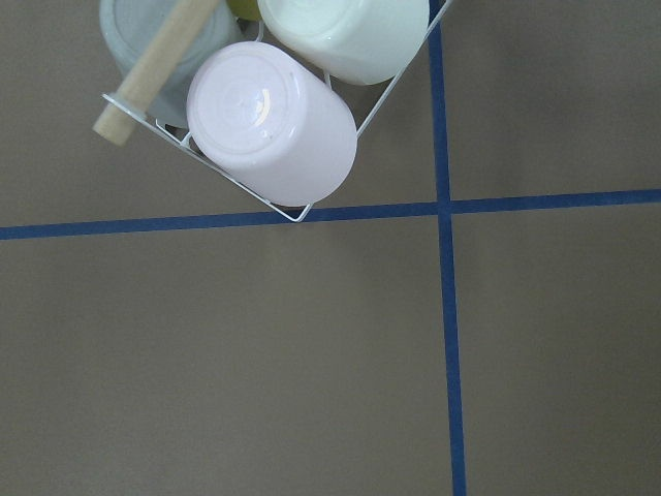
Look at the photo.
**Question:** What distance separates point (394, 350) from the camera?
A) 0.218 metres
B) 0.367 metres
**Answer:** B) 0.367 metres

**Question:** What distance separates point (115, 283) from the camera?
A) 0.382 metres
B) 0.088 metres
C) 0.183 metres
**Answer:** A) 0.382 metres

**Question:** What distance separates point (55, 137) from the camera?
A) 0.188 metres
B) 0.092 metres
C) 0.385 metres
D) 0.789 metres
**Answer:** C) 0.385 metres

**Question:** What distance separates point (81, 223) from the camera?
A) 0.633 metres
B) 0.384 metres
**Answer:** B) 0.384 metres

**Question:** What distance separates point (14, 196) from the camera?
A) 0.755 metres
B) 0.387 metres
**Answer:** B) 0.387 metres

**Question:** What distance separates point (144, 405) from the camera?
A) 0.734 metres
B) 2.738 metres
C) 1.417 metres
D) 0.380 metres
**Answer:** D) 0.380 metres

